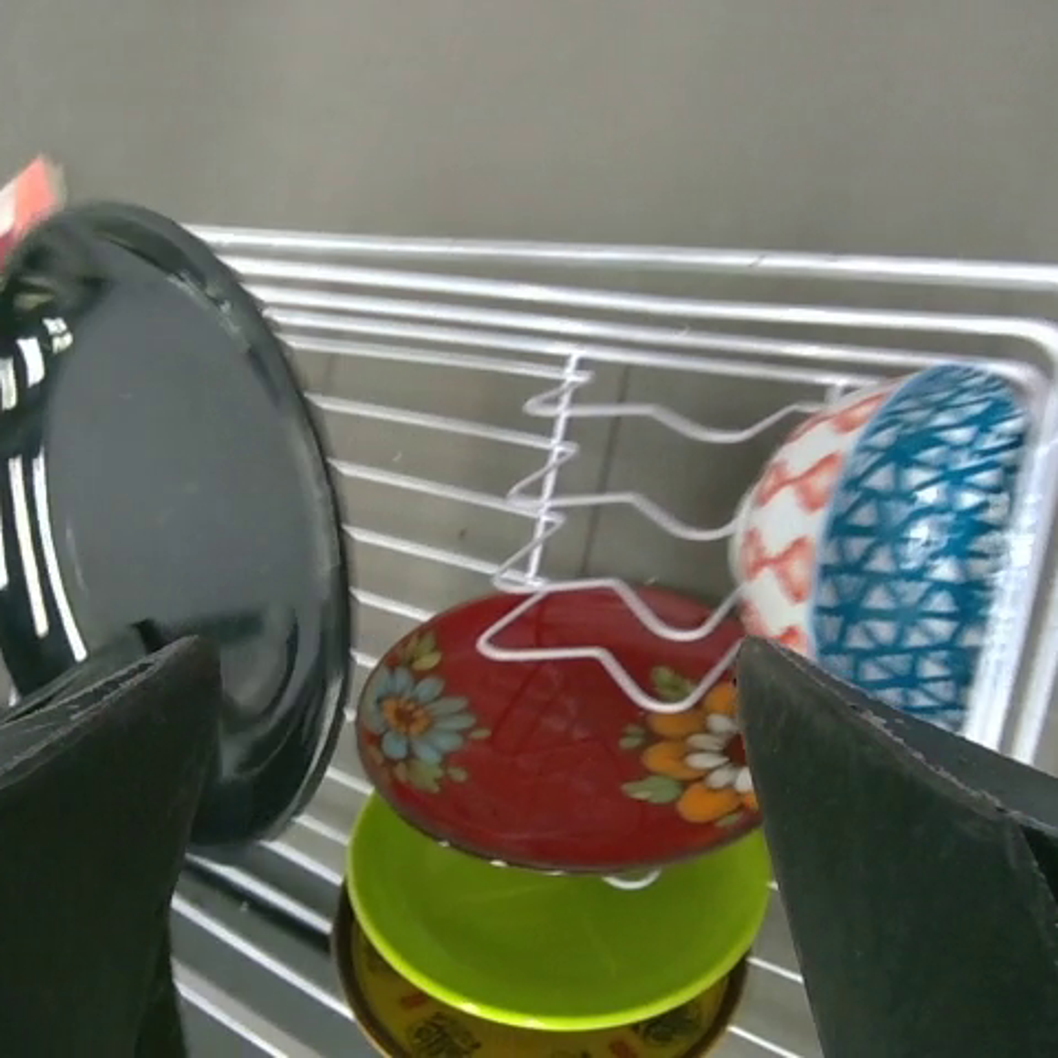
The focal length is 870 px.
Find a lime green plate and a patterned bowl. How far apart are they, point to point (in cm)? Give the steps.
Lime green plate: at (569, 953), depth ≈ 27.3 cm
Patterned bowl: at (891, 490), depth ≈ 26.4 cm
Offset in the image plane ≈ 17.6 cm
Depth offset = 27.3 - 26.4 = 0.9 cm
Distance = sqrt(offset in the image plane^2 + depth offset^2) = sqrt(17.6^2 + 0.9^2) = 17.6 cm
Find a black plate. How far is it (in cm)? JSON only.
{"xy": [148, 483], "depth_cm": 20.7}
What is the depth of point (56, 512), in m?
0.23
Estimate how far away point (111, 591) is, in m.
0.22
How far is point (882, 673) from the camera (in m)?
0.26
